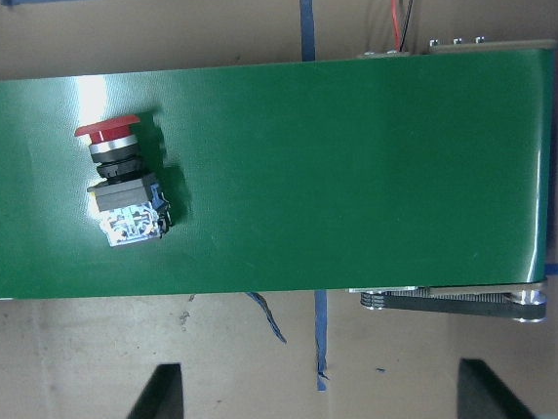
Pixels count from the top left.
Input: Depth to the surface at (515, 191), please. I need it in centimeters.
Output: 29.3 centimeters or so.
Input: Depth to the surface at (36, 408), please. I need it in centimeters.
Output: 41.8 centimeters or so.
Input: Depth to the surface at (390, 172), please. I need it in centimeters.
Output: 29.6 centimeters or so.
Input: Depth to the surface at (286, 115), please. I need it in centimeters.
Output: 29.4 centimeters or so.
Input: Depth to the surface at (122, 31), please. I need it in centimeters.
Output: 35.7 centimeters or so.
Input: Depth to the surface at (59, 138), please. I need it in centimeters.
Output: 30.4 centimeters or so.
